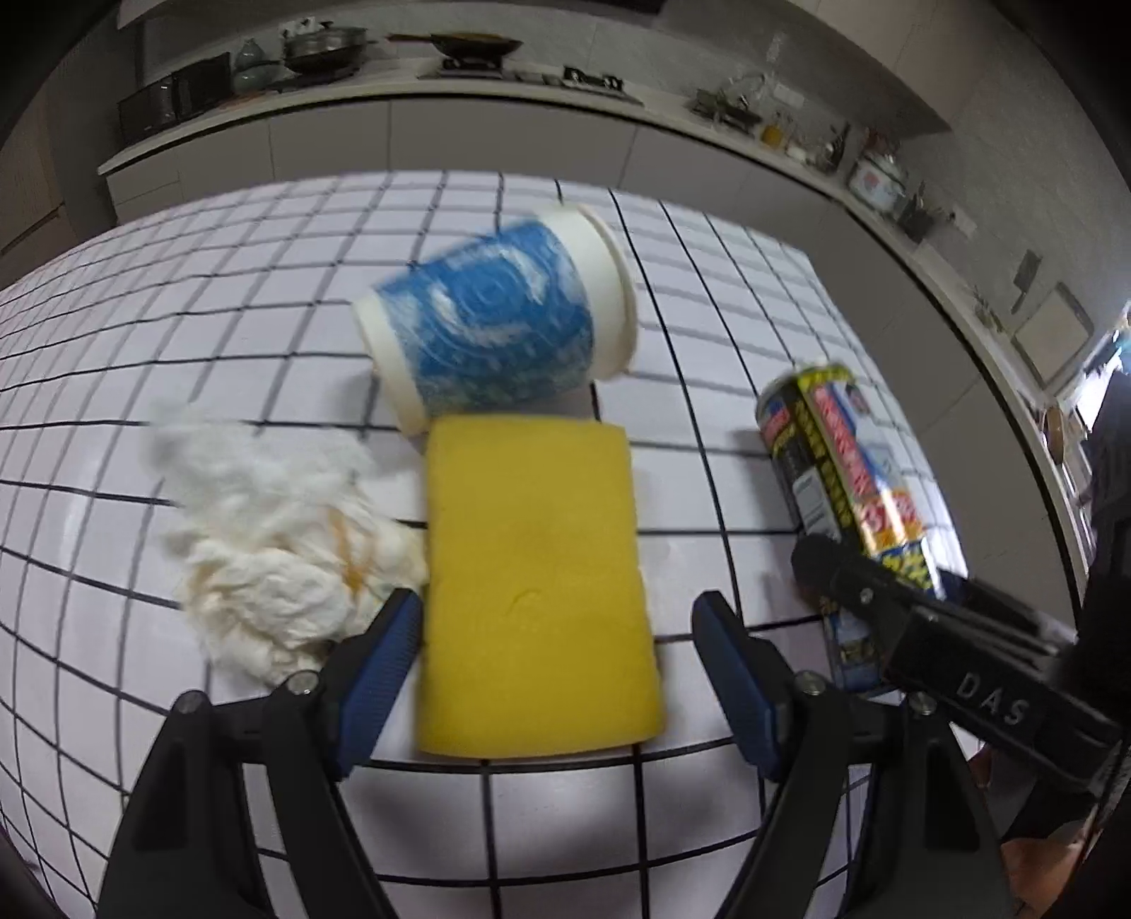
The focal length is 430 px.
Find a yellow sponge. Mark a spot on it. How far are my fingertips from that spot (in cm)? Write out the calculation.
Where the fingertips would meet: at (550, 594), depth ~ 13.1 cm
Yellow sponge: at (539, 662), depth ~ 10.6 cm
Ahead = object depth - fingertip depth = 10.6 - 13.1 = -2.5 cm
Right of the fingertips ~ -0.3 cm
Down from the fingertips ~ 1.2 cm
Distance = sqrt(ahead**2 + right**2 + down**2) = sqrt((-2.5)**2 + (-0.3)**2 + 1.2**2) = 2.8 cm
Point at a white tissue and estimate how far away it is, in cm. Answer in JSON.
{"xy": [284, 543], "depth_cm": 9.3}
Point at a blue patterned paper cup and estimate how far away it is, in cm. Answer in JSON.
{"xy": [524, 314], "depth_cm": 12.6}
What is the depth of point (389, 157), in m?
1.024
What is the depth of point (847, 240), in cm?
114.7
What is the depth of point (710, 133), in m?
1.008
